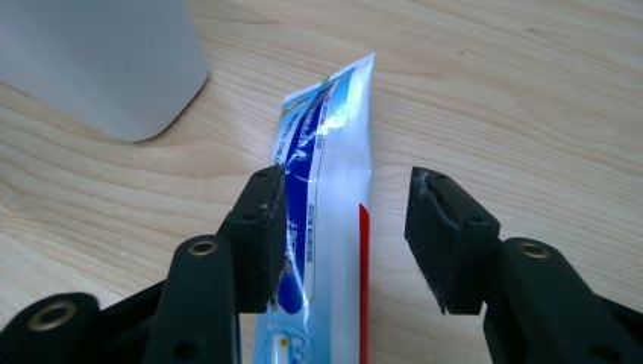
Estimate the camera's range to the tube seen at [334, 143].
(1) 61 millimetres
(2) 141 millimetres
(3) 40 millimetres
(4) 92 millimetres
2
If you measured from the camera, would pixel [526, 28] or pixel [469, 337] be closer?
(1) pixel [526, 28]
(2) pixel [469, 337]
2
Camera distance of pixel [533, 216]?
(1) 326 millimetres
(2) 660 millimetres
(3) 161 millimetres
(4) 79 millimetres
3
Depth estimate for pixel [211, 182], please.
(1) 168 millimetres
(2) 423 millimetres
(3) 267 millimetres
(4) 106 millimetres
1
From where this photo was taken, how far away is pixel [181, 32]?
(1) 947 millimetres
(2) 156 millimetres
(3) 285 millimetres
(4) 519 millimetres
2
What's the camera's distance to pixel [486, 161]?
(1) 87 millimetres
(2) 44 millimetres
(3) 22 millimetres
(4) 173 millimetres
4
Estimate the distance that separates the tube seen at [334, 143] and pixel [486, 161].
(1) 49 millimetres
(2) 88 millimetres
2
